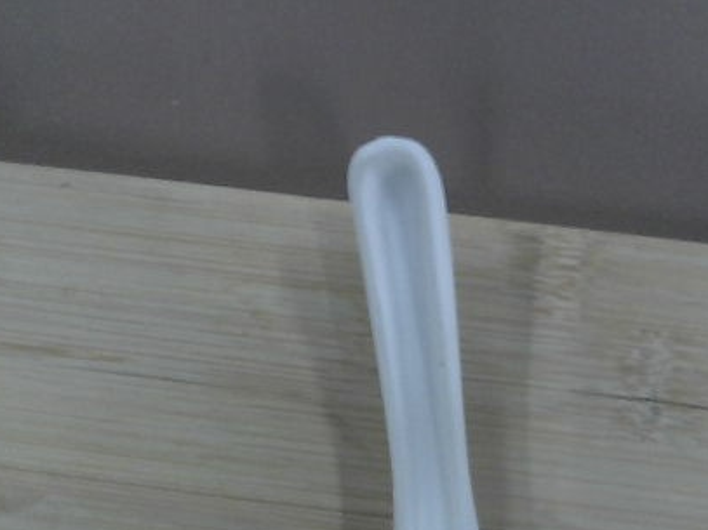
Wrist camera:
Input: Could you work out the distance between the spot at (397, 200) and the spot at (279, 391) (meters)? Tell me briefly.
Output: Straight-line distance, the spot at (397, 200) to the spot at (279, 391): 0.047m.
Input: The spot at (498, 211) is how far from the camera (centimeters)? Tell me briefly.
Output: The distance between the lens and the spot at (498, 211) is 18.3cm.
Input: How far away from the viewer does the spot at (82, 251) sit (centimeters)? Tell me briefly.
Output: The spot at (82, 251) sits 17.4cm from the camera.
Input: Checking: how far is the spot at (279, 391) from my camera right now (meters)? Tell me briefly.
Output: Seen from the camera, the spot at (279, 391) lies at a depth of 0.169m.
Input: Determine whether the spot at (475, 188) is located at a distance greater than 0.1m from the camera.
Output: Yes.
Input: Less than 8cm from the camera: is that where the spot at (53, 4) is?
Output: No.
